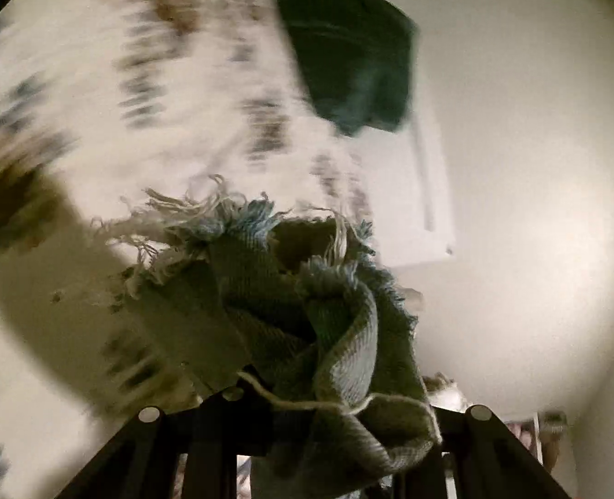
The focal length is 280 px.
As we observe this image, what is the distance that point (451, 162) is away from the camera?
4.468 ft

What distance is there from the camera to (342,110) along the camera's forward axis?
2.983 ft

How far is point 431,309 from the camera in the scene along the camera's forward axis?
1795 millimetres

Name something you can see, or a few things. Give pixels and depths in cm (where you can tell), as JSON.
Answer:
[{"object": "dark green folded garment", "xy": [356, 55], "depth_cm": 79.2}, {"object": "white wall", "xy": [539, 184], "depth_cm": 119.6}, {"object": "patterned bedspread", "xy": [81, 92]}]

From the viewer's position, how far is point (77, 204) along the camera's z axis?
23.7 cm

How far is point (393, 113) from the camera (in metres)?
1.121

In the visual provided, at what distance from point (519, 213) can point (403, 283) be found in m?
0.899

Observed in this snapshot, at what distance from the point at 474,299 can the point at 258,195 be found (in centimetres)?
169.7

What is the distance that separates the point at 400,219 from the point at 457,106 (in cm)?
74.3

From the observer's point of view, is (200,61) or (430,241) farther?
(430,241)

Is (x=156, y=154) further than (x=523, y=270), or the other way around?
(x=523, y=270)

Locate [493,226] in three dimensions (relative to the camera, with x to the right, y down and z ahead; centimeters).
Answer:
(111.3, -15.3, 141.1)

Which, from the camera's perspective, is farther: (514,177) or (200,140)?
(514,177)

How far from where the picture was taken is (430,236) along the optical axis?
1550 millimetres

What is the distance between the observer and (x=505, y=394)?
1.841 m

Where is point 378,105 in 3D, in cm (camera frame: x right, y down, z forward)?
(29.2, -60.4, 103.6)

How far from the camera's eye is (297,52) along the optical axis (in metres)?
0.741

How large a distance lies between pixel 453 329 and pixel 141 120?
2.111m
